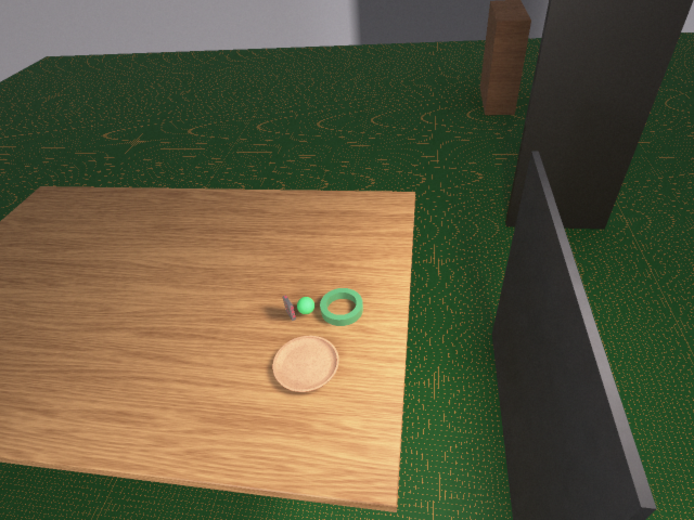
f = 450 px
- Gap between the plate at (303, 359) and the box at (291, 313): 6.6 centimeters
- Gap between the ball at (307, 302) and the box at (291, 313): 1.3 centimeters
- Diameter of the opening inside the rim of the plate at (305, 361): 14.1 centimeters
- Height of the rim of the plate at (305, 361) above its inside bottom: 1.1 centimeters
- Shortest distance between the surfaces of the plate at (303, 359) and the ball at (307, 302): 6.8 centimeters
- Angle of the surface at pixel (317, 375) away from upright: 89 degrees
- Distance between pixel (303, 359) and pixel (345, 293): 21.0 centimeters
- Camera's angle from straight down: 48 degrees
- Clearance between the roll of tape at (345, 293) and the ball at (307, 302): 1.4 centimeters
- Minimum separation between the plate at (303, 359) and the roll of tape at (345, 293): 5.3 centimeters
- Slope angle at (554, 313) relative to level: 90 degrees
